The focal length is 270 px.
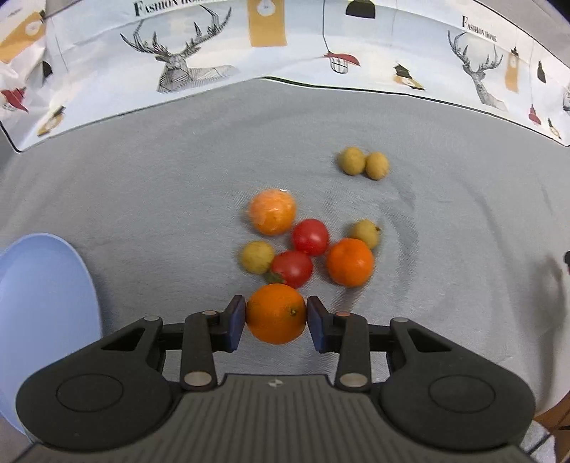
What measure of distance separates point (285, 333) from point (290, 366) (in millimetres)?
61

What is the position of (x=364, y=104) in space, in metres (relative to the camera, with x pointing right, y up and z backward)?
(0.116, 0.179, -0.307)

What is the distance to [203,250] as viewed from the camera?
0.692 feet

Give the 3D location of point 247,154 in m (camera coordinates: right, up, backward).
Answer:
(-0.030, 0.085, -0.257)

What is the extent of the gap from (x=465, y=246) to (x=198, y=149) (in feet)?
0.971

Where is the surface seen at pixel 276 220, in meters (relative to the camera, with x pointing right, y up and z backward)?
(-0.001, 0.014, -0.204)

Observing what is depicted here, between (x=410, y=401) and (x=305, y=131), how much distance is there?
0.277 metres

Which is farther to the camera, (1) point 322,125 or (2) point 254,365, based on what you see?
(1) point 322,125

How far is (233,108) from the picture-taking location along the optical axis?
0.937 feet

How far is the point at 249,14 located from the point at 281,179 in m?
0.326

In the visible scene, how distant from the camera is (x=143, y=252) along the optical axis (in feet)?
0.677

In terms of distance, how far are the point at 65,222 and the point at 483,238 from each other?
0.454 meters

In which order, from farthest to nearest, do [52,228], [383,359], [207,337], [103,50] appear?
[103,50]
[52,228]
[383,359]
[207,337]

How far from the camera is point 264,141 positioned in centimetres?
26.5

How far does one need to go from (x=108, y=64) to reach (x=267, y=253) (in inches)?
17.93

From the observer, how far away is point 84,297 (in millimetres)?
167

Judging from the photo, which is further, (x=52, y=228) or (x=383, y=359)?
(x=52, y=228)

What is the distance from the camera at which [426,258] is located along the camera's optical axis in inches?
8.47

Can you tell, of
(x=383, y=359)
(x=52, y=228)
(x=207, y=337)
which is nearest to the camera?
(x=207, y=337)

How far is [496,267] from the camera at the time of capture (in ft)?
0.701

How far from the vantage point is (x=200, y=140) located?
0.263 metres

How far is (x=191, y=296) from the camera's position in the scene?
19.4 centimetres

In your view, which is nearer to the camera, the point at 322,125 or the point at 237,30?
the point at 322,125
